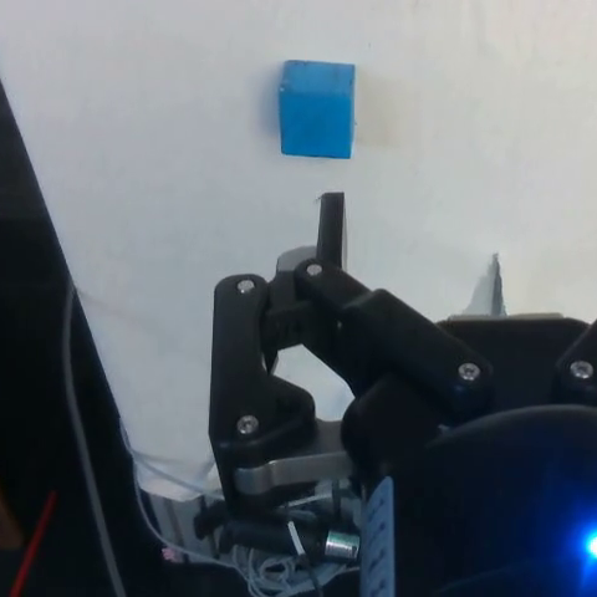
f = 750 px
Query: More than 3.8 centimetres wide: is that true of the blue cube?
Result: Yes.
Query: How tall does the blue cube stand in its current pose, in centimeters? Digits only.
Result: 5.7
